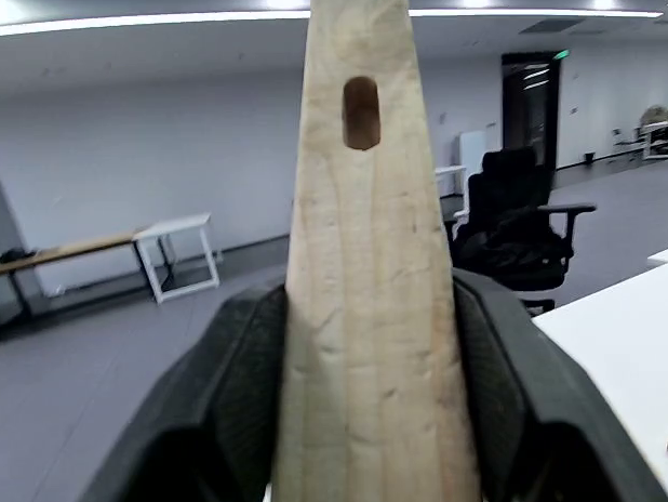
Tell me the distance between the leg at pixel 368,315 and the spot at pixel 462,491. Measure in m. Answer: The distance is about 0.038 meters.
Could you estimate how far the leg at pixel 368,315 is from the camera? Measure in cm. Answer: Maybe 7.4 centimeters.
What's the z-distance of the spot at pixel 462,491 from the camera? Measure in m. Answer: Approximately 0.060 meters.
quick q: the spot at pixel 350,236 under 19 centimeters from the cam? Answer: yes
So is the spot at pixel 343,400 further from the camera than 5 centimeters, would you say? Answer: yes
